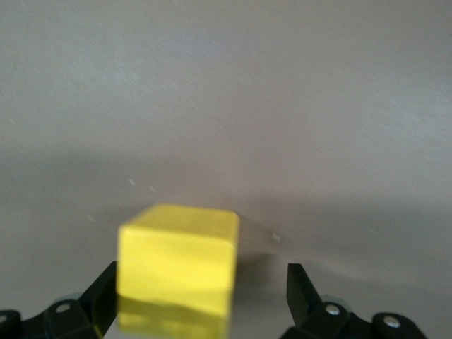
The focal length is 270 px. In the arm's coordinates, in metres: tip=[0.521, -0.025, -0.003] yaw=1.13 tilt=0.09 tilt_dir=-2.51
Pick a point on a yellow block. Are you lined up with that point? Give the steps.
Yellow block: at (178, 250)
Where the gripper would land: (209, 270)
Offset right in the image ~ -0.005 m
Offset up in the image ~ 0.032 m
Image right, in the arm's axes = (cos(yaw), sin(yaw)) = (cos(1.13), sin(1.13)) = (0.427, 0.904)
Image up, in the arm's axes = (-sin(yaw), cos(yaw)) = (-0.904, 0.427)
Move = offset right * image right + offset up * image up = -0.005 * (0.427, 0.904) + 0.032 * (-0.904, 0.427) = (-0.031, 0.009) m
New position = tip + move = (0.521, -0.025) + (-0.031, 0.009) = (0.490, -0.016) m
Distance to move = sqrt((-0.031)**2 + 0.009**2) = 0.032 m
Lined up (within 0.02 m)? 0.032 >= 0.02, so no
